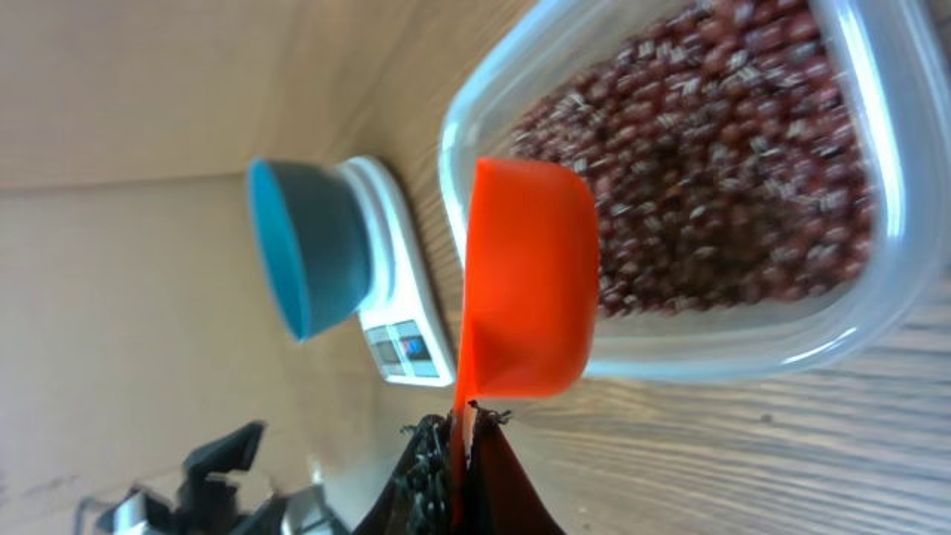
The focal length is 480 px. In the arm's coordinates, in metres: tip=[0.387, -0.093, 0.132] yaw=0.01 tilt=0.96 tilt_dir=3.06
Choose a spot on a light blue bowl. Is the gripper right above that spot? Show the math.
Light blue bowl: at (305, 213)
Going straight down, the gripper lands at: (697, 334)
Offset right in the picture ≈ -0.302 m
Offset up in the picture ≈ -0.024 m, after correcting for the viewing angle (in raw pixels, the point is above the landing spot)
Picture right, in the arm's axes = (cos(yaw), sin(yaw)) = (cos(0.01), sin(0.01)) = (1.000, 0.010)
Picture up, in the arm's axes = (-sin(yaw), cos(yaw)) = (-0.010, 1.000)
Move = offset right × picture right + offset up × picture up = -0.302 × (1.000, 0.010) + (-0.024) × (-0.010, 1.000) = (-0.302, -0.027) m
Target = tip + move = (0.387, -0.093) + (-0.302, -0.027) = (0.085, -0.120) m
Length of the move = √((-0.302)² + (-0.027)²) = 0.303 m
Lined up (within 0.02 m)? 0.303 ≥ 0.02, so no
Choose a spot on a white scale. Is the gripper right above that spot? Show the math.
White scale: at (401, 321)
Going straight down, the gripper lands at: (697, 334)
Offset right in the picture ≈ -0.293 m
Offset up in the picture ≈ -0.133 m, after correcting for the viewing angle (in raw pixels, the point is above the landing spot)
Picture right, in the arm's axes = (cos(yaw), sin(yaw)) = (cos(0.01), sin(0.01)) = (1.000, 0.010)
Picture up, in the arm's axes = (-sin(yaw), cos(yaw)) = (-0.010, 1.000)
Move = offset right × picture right + offset up × picture up = -0.293 × (1.000, 0.010) + (-0.133) × (-0.010, 1.000) = (-0.292, -0.136) m
Target = tip + move = (0.387, -0.093) + (-0.292, -0.136) = (0.095, -0.229) m
Length of the move = √((-0.292)² + (-0.136)²) = 0.322 m
Lined up (within 0.02 m)? 0.322 ≥ 0.02, so no
